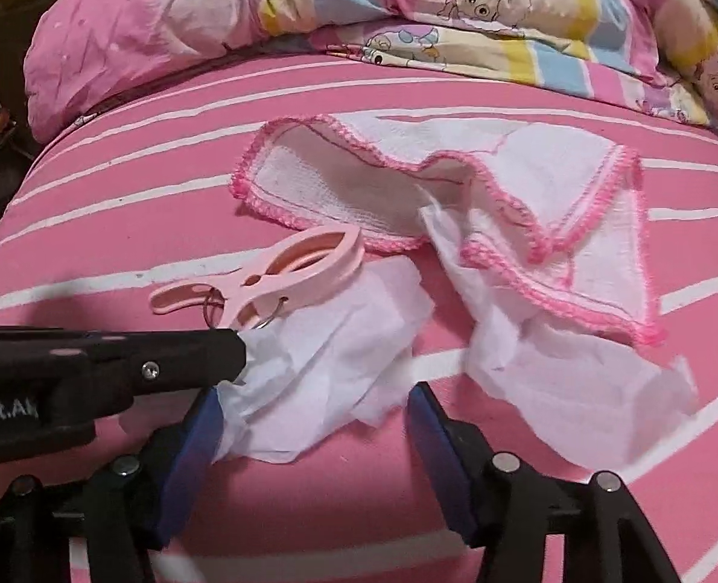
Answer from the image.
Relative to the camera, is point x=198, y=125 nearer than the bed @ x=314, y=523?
no
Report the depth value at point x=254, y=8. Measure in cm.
29.4 cm
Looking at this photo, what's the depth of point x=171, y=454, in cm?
7.6 cm
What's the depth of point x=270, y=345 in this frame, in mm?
126 mm
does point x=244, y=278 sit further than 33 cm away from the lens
no
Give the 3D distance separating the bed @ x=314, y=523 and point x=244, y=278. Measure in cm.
9.5 cm
